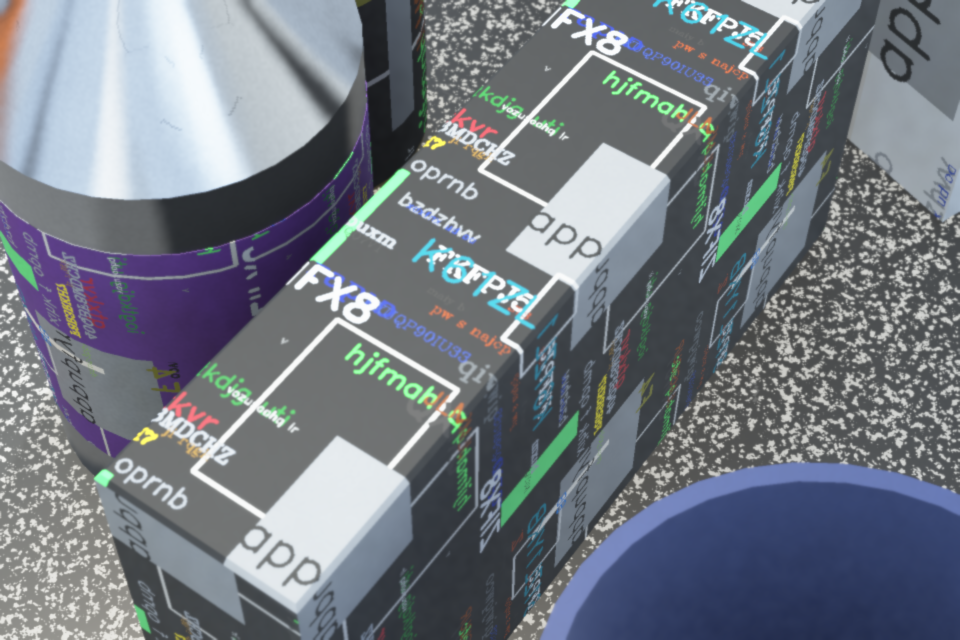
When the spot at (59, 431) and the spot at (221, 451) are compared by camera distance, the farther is the spot at (59, 431).
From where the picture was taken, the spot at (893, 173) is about 398 millimetres away.
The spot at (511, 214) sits 275 millimetres from the camera.
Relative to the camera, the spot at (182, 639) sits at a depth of 273 millimetres.
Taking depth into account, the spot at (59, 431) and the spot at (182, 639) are 98 millimetres apart.
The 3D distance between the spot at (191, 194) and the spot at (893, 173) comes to 186 millimetres.
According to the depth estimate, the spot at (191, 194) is 272 millimetres from the camera.
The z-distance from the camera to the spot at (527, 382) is 268 millimetres.
